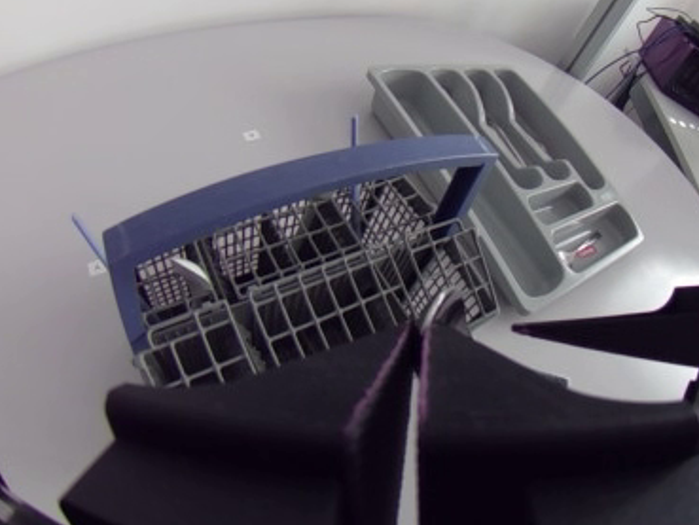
Along the viewing direction, how far away is the point at (184, 55)?
a. 10 inches
b. 21 inches
c. 4 inches
b
Estimate the camera's range to the point at (597, 120).
a. 62 inches
b. 284 inches
c. 132 inches
d. 29 inches
d
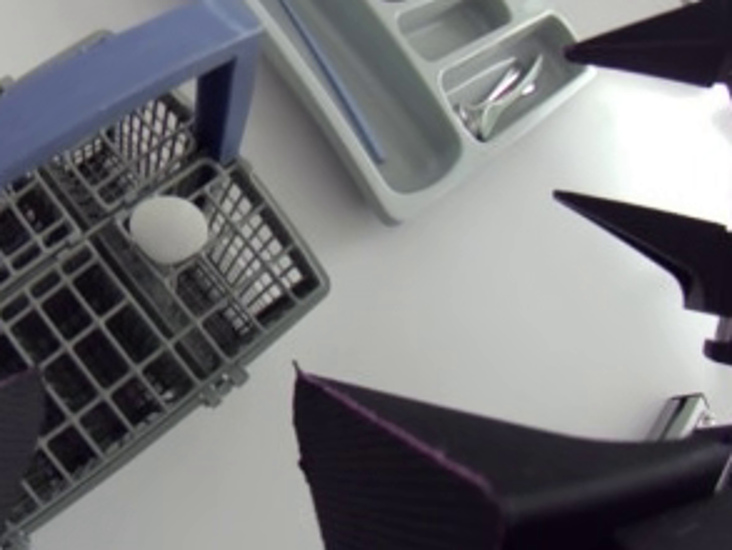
Along the viewing direction, how far away is the point at (53, 116)?
a. 4 inches
b. 8 inches
a
Estimate the camera's range to the point at (573, 148).
a. 10 inches
b. 19 inches
c. 5 inches
d. 34 inches
b
